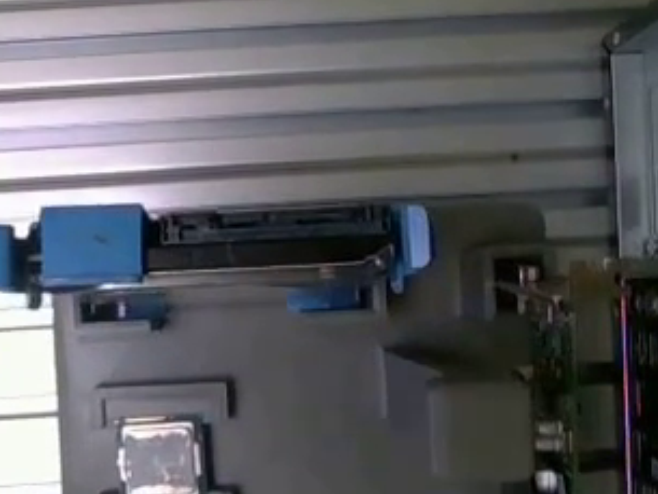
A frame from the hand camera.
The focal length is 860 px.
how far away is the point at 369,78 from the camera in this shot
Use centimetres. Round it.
The depth is 39 centimetres.
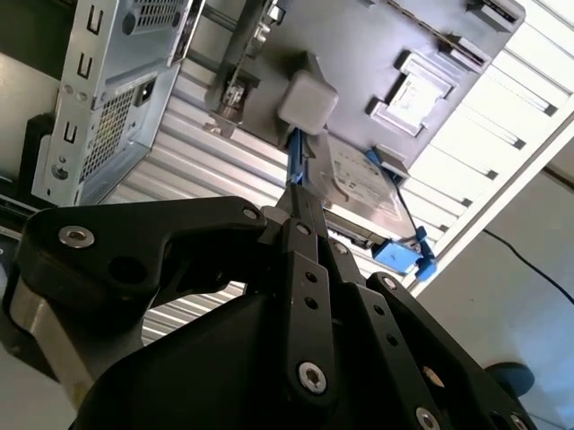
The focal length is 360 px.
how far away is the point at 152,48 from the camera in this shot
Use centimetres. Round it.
The depth is 23 centimetres.
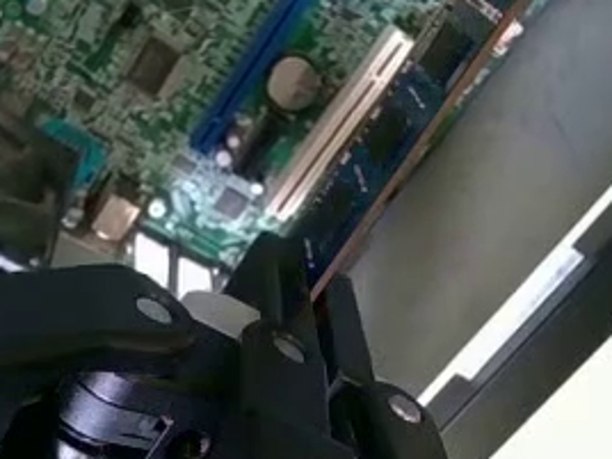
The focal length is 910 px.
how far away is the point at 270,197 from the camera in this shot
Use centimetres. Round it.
The depth is 37 centimetres.
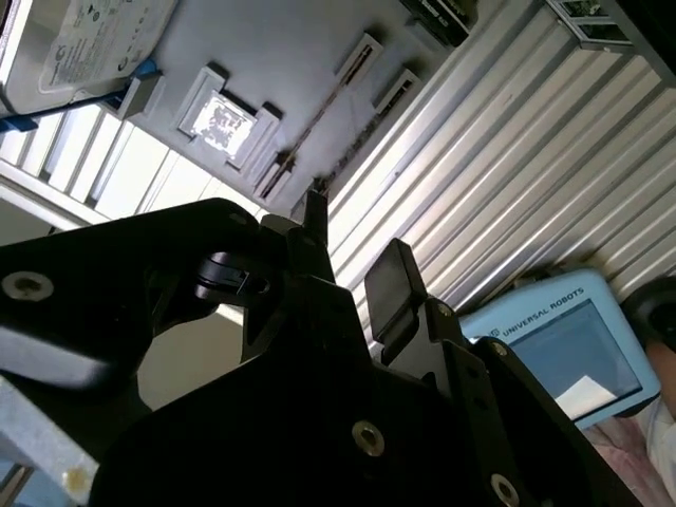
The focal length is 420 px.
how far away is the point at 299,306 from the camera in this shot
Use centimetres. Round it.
The depth is 9 centimetres.
